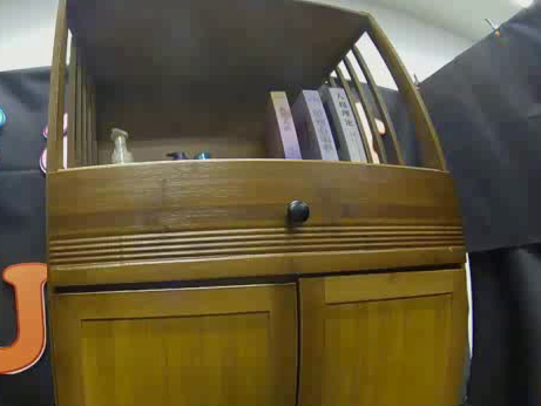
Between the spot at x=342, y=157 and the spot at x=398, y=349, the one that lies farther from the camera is the spot at x=342, y=157.
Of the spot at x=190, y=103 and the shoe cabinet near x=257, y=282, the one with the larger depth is the spot at x=190, y=103.
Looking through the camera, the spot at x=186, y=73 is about seventy-seven centimetres away.
